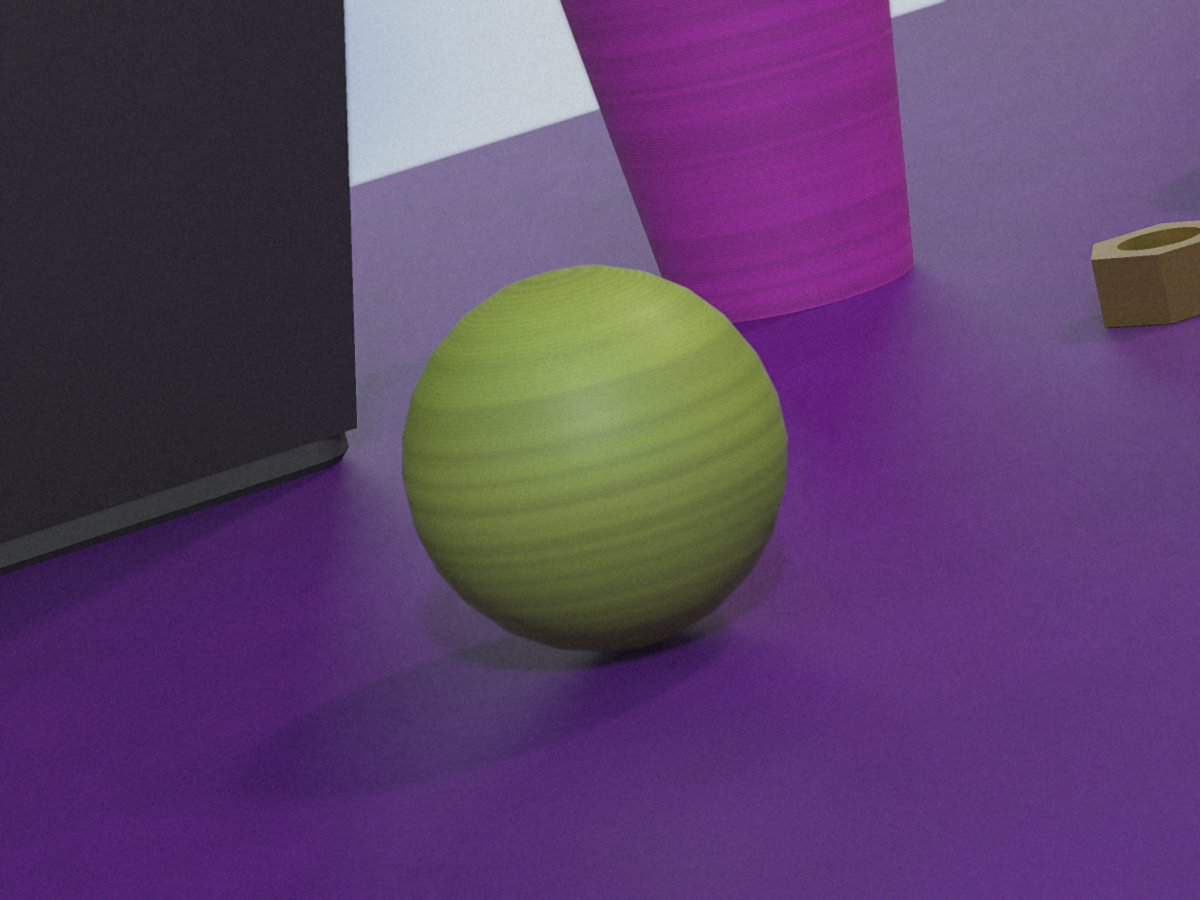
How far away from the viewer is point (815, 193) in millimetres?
687

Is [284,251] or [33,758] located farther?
[284,251]

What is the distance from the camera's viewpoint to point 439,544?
460 millimetres

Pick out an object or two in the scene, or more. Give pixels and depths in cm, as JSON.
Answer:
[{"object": "ball", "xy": [594, 458], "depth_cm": 44.4}]

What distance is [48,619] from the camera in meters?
0.581

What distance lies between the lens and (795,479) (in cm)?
55.1

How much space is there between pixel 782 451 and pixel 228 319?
0.181 m

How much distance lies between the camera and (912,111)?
949 millimetres

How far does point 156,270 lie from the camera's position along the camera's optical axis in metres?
0.599

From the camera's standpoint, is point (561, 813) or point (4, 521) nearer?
point (561, 813)

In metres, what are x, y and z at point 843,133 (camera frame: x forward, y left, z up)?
(0.687, -0.052, 0.068)

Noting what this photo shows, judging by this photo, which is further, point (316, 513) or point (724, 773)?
point (316, 513)

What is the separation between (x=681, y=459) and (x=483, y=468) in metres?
0.028

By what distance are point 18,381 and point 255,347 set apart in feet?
0.159

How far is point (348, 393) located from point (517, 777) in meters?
0.225

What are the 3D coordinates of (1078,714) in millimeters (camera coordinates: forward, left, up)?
(400, -60, -33)

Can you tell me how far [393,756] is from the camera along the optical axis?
0.451 meters

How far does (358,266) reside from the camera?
91.1 cm
